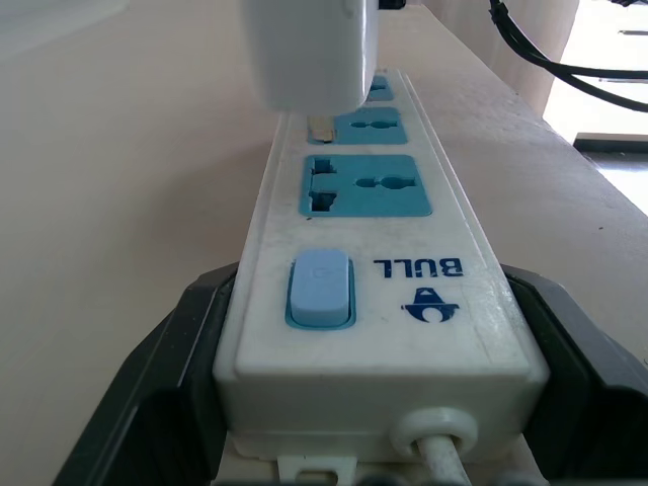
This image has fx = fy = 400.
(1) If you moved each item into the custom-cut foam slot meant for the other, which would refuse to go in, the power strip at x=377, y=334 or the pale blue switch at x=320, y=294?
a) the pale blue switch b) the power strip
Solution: b
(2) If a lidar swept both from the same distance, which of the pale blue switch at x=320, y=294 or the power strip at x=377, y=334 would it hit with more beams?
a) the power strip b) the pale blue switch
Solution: a
